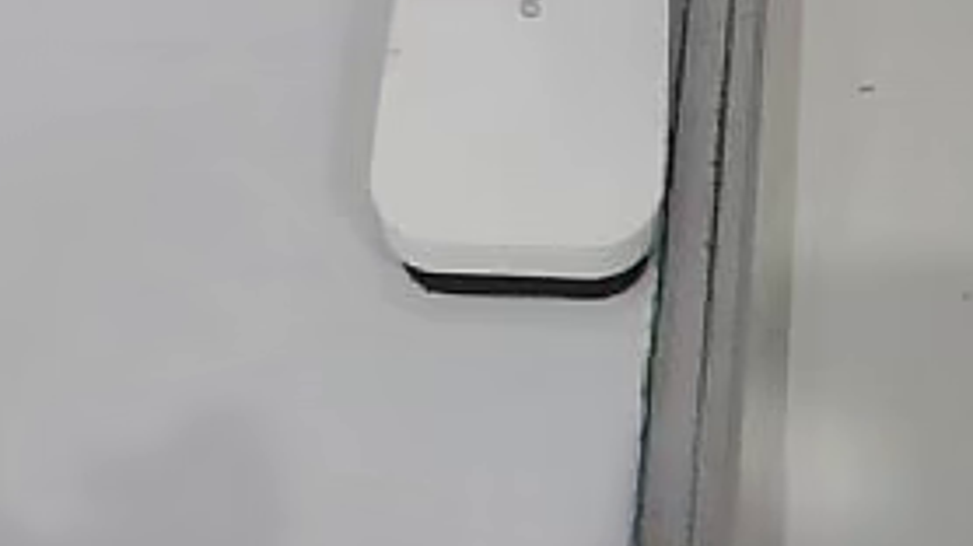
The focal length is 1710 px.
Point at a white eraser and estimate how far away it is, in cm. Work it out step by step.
Position in the image: (526, 71)
Endpoints: (391, 55), (671, 68)
Apparent size = √((671 - 391)² + (68 - 55)²) = 280 px
Real size ≈ 6.7 cm
Depth = focal length · real size / apparent size = 1710 · 6.7 / 280 = 40.9 cm
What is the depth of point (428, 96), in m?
0.40
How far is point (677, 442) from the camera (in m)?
0.36
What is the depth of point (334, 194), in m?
0.40
